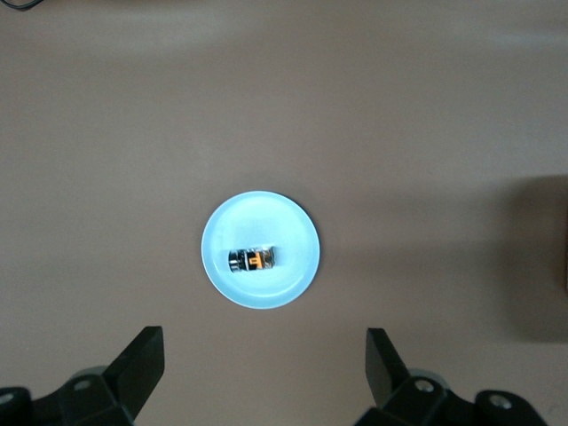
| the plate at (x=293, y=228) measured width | 18.6 cm |
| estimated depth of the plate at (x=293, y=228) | 53.9 cm |
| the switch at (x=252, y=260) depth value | 51.8 cm |
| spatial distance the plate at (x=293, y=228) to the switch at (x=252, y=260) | 8.0 cm |
